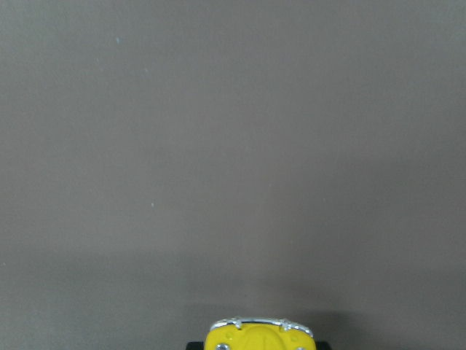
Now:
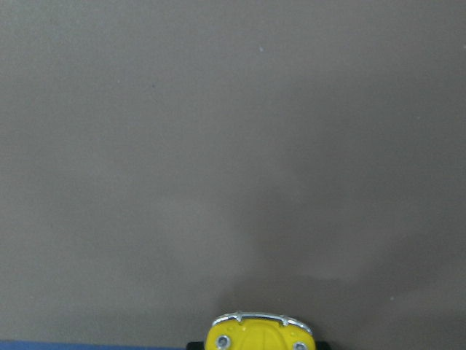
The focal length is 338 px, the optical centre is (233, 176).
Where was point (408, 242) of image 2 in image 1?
out of view
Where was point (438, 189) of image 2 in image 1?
out of view
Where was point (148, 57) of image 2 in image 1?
[140, 328]
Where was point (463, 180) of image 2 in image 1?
out of view
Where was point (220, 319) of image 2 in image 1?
moved
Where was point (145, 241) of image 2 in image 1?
out of view
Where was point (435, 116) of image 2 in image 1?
out of view
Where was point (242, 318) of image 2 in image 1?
moved
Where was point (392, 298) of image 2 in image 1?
out of view
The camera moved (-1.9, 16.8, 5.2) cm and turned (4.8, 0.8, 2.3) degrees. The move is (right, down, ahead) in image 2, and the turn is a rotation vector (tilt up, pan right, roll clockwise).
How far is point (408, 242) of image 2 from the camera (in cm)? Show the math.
Match in image 1: out of view, so can't triangulate
Depth by eye ≈ 15.5 cm
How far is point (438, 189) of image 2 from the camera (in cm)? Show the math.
Match in image 1: out of view, so can't triangulate
Depth by eye ≈ 15.2 cm
